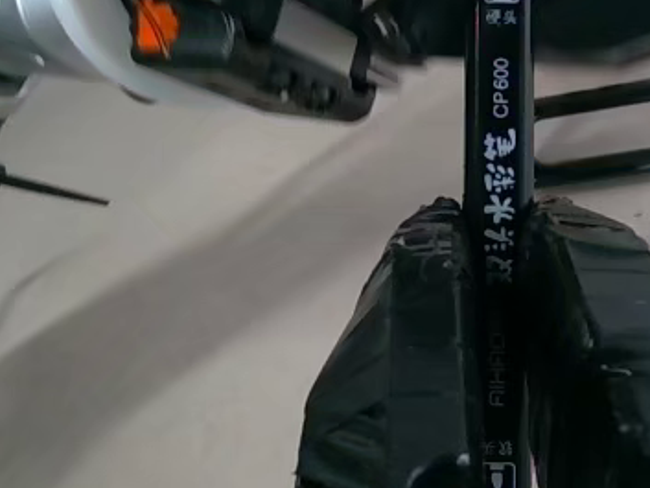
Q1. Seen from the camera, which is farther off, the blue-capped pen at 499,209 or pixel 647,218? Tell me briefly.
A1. The more distant is pixel 647,218.

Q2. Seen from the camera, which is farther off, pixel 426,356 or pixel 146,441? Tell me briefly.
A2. The more distant is pixel 146,441.

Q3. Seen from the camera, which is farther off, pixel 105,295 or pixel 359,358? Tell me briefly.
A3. The more distant is pixel 105,295.

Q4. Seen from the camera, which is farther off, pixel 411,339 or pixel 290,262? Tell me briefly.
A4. The more distant is pixel 290,262.

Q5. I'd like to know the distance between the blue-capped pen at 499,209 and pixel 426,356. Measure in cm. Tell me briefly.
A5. approx 3.5 cm

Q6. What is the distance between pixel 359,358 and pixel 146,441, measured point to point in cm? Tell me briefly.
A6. approx 20.8 cm

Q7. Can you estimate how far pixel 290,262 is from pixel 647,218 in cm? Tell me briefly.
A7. That's roughly 13.1 cm.

